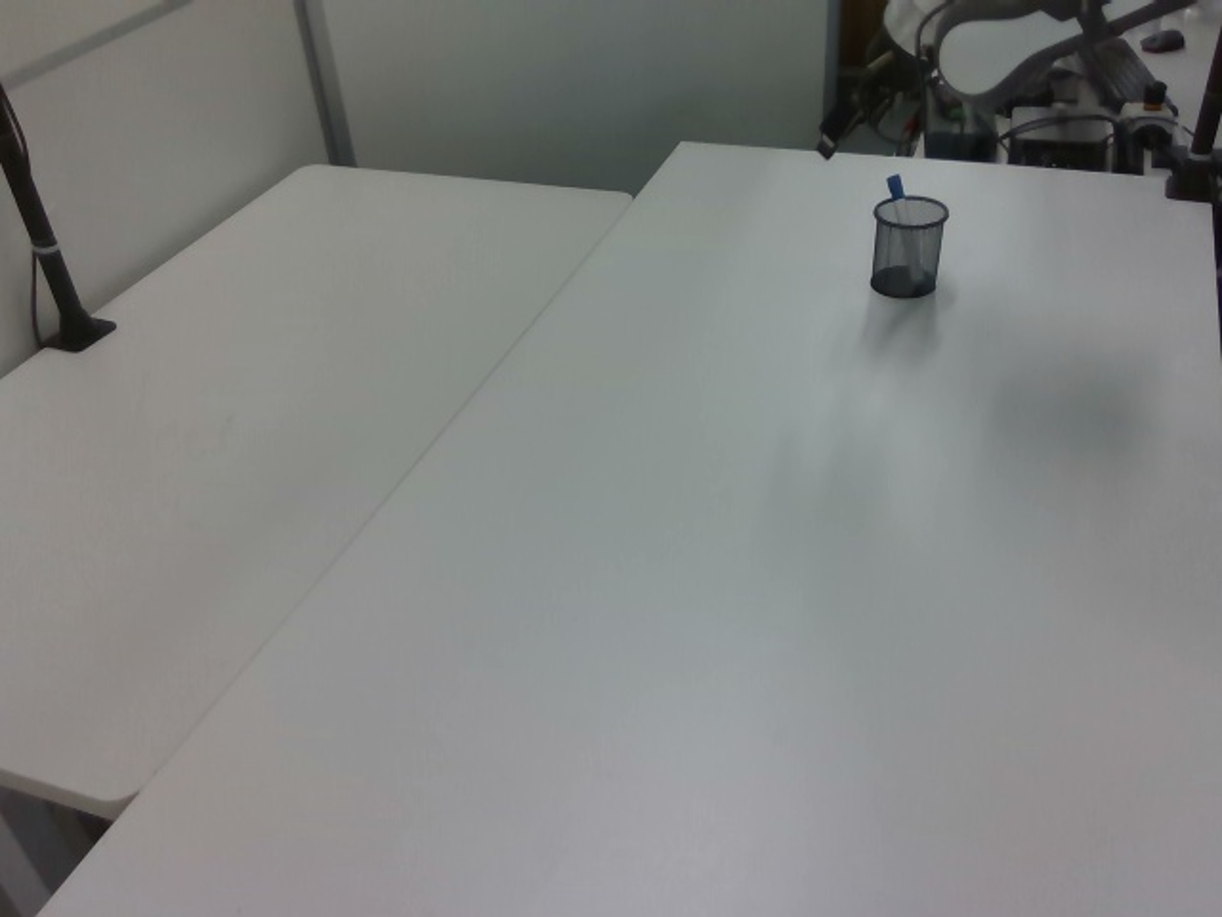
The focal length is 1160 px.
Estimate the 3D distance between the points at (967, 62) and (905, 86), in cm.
19.1
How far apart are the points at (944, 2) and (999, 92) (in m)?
0.14
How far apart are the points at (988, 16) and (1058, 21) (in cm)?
6.4
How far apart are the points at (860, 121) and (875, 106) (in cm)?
2.3
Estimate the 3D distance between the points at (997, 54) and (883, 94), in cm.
24.7
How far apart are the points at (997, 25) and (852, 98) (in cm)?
23.5
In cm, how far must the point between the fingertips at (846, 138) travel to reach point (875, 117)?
4.6
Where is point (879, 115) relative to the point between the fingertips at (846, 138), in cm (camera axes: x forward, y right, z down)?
0.4, 3.9, -2.8
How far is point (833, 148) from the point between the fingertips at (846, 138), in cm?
5.3
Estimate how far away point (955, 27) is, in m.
1.06
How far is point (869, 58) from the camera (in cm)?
125.5
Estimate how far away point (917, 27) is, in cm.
118.0
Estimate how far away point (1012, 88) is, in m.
1.07
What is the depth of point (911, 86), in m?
1.25
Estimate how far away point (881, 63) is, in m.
1.24
